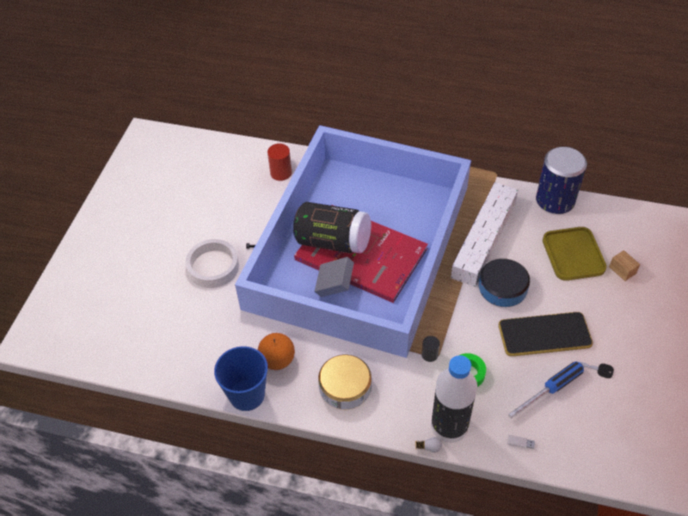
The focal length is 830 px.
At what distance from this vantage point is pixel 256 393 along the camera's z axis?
1.26 metres

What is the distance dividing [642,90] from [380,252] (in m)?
1.97

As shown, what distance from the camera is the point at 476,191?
158.5cm

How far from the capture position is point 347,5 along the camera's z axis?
11.169ft

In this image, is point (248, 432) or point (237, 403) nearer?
point (237, 403)

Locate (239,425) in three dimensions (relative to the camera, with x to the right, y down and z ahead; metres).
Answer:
(-0.285, 0.457, 2.257)

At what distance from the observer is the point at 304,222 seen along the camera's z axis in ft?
4.75

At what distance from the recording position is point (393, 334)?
132.2cm

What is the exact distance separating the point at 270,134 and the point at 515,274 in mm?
1695

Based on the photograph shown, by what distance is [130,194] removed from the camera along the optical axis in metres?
1.60

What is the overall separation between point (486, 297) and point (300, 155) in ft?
1.61

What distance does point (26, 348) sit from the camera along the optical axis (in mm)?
1392

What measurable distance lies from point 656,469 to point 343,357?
50.2cm

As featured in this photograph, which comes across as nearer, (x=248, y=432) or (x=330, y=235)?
(x=330, y=235)

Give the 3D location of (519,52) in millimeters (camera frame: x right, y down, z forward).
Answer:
(679, -792, 3194)

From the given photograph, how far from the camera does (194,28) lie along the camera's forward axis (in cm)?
333.3

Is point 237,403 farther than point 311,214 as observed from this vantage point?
No
